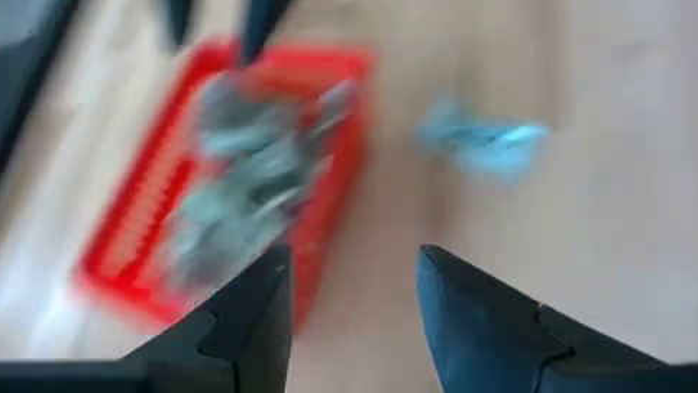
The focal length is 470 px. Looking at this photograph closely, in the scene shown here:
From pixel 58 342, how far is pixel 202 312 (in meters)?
0.27

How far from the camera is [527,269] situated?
216mm

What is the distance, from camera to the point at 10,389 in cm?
3.4

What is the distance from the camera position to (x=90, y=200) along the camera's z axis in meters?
0.32

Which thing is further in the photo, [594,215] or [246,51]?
[594,215]

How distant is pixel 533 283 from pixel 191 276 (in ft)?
0.51

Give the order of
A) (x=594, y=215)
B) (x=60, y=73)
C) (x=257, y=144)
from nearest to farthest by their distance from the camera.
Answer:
(x=594, y=215)
(x=257, y=144)
(x=60, y=73)

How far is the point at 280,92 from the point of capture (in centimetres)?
26.2

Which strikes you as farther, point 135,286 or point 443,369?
point 135,286

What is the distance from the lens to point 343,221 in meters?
0.25

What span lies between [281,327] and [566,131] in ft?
0.65

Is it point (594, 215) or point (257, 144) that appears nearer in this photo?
point (594, 215)

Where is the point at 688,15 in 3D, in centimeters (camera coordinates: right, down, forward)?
(16.8, -9.0, 24.1)

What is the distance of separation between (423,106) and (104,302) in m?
0.19

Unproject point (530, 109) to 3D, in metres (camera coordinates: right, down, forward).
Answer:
(0.093, -0.045, 0.246)

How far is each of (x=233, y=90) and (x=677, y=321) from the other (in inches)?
9.06

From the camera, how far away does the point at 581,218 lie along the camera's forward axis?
21.8 centimetres

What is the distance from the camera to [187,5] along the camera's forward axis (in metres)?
0.19

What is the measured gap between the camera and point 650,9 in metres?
0.25

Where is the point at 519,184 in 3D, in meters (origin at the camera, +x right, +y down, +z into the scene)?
(0.081, -0.006, 0.232)

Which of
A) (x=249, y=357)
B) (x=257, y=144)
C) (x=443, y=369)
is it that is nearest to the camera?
(x=249, y=357)

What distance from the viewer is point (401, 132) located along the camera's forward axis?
26.3cm

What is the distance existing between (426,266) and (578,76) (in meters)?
0.19
